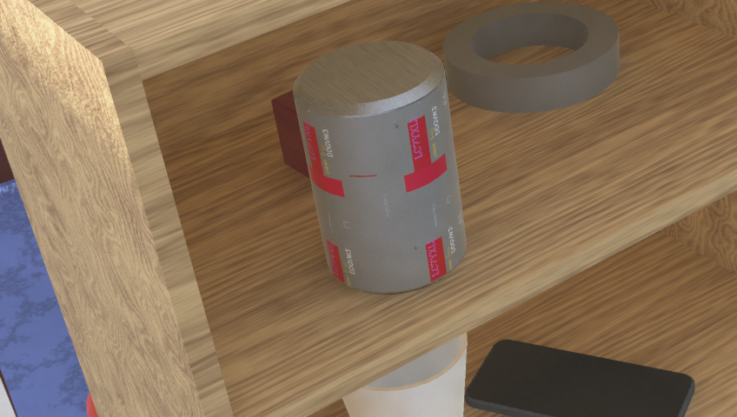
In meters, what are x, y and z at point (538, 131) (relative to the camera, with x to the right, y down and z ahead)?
(0.102, -0.046, 0.742)

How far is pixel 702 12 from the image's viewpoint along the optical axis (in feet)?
2.71

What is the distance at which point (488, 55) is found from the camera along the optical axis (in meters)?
0.83

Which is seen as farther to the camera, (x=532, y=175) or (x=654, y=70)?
(x=654, y=70)

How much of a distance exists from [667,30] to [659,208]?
218 millimetres

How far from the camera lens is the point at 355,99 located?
57.1 centimetres

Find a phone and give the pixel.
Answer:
(574, 385)

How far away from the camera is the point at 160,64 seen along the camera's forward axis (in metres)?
0.46

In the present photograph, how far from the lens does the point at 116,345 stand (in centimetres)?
66.4

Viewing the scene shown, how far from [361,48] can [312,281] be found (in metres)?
0.12

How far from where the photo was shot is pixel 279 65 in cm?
80.6

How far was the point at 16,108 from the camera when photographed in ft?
2.09

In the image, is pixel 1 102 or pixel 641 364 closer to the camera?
pixel 1 102

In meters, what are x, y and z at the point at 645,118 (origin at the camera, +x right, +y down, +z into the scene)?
(0.165, -0.054, 0.736)

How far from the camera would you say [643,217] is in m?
0.65

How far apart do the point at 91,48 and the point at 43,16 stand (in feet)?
0.18

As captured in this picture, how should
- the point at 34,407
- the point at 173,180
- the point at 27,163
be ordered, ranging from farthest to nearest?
the point at 34,407, the point at 173,180, the point at 27,163

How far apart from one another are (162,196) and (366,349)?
0.492 ft
